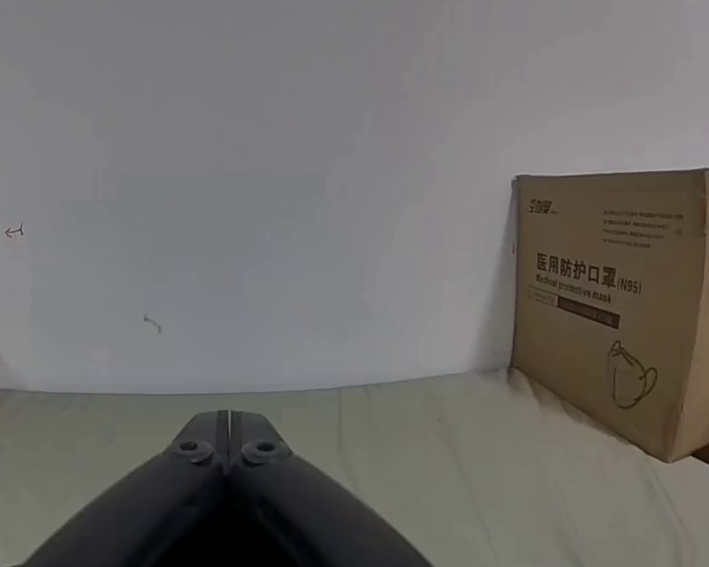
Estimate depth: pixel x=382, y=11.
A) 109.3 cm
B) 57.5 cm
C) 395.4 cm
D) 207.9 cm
A

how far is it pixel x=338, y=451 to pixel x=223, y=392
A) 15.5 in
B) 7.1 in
A

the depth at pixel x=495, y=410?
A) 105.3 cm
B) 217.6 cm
A

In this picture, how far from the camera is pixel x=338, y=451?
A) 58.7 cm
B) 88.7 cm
B

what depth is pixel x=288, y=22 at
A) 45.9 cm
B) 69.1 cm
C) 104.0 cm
C

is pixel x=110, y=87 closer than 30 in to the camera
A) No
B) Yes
A

